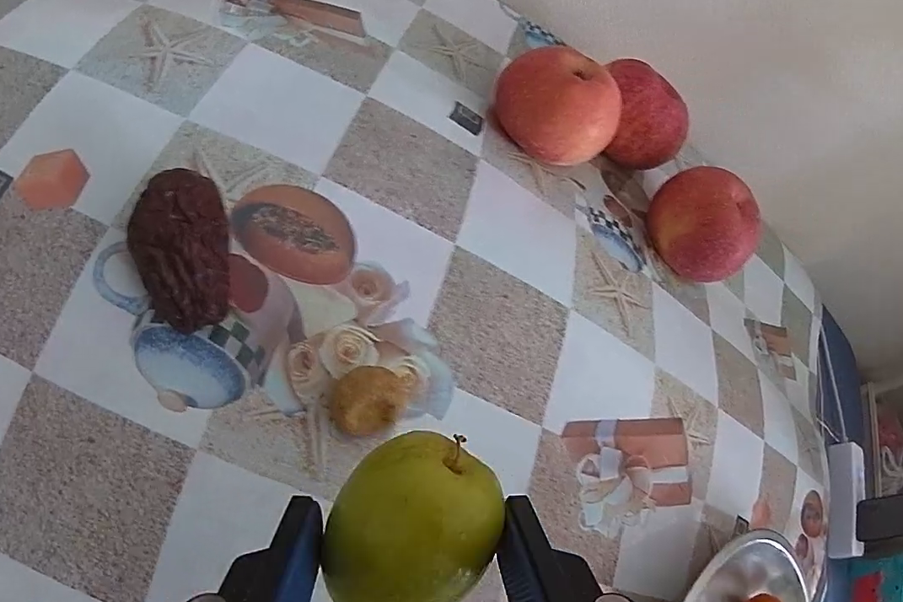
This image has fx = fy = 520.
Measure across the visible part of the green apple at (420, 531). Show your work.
Actual span ≈ 3.8 cm
Opposite edges: (327, 517), (496, 544)
Apparent span = √((496 - 327)² + (544 - 517)²) = 171 px
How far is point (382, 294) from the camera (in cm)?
20.9
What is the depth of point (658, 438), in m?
0.254
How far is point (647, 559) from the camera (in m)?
0.238
